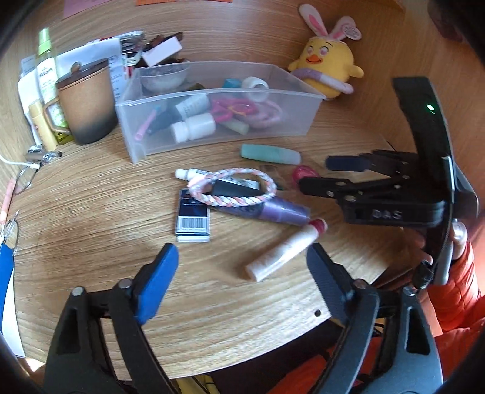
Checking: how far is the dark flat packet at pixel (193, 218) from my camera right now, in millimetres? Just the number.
150
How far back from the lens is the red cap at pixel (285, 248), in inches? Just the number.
5.3
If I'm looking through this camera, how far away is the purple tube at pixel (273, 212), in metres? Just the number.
0.152
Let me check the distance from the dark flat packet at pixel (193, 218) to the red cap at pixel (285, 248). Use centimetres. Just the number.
7.8
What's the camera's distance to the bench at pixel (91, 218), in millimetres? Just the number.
140
